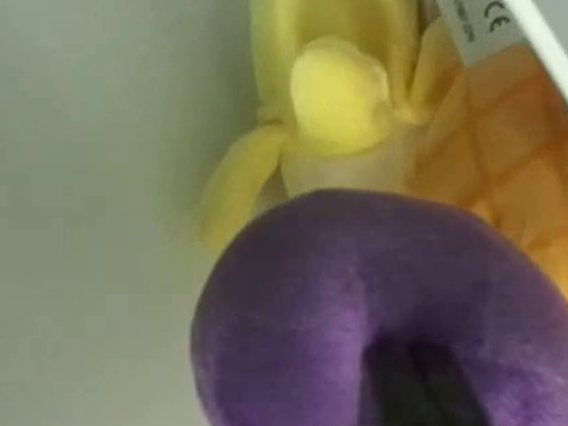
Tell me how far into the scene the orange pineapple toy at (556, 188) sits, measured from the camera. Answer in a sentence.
The distance from the camera to the orange pineapple toy at (556, 188) is 251mm.

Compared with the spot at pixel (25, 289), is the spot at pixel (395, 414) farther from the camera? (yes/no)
no

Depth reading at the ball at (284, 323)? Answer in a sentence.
The camera's distance to the ball at (284, 323) comes out to 171mm.

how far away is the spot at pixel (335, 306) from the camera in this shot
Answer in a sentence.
The camera's distance to the spot at pixel (335, 306) comes out to 170mm.

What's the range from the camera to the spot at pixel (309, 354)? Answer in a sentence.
Measured from the camera, the spot at pixel (309, 354) is 170mm away.

